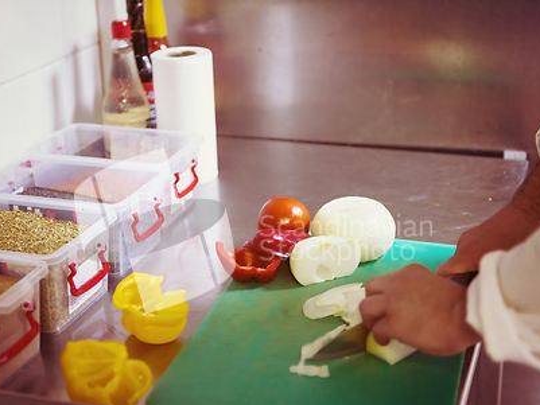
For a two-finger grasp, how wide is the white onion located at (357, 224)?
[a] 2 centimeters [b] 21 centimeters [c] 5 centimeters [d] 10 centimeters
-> [d]
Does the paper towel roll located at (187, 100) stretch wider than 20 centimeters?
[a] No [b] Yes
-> [a]
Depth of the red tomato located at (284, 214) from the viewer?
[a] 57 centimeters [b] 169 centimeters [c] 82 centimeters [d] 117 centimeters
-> [d]
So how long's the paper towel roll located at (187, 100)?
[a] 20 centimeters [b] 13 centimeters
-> [a]
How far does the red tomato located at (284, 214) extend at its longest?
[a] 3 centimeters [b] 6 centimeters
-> [b]
